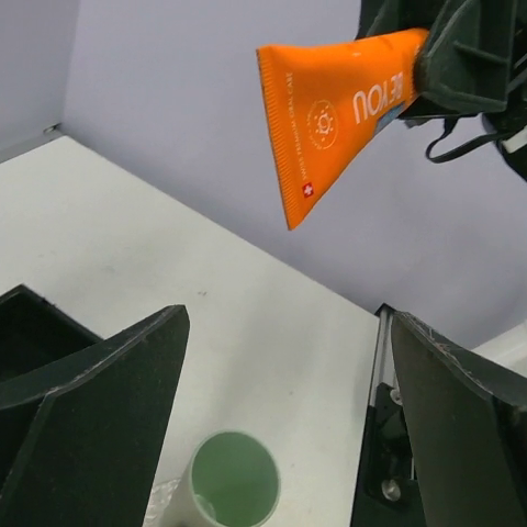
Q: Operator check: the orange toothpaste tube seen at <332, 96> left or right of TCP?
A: right
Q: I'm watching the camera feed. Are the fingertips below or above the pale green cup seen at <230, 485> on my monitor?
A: above
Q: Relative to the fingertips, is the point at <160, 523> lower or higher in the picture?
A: lower
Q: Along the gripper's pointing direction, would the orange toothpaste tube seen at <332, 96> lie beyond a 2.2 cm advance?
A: yes
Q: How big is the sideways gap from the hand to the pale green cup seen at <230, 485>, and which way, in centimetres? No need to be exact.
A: 7 left
